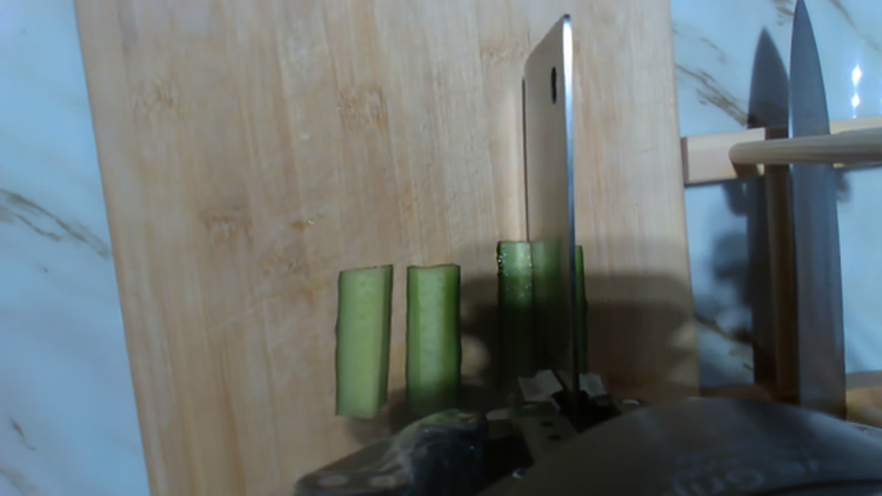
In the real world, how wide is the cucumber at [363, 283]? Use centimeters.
2.1 cm
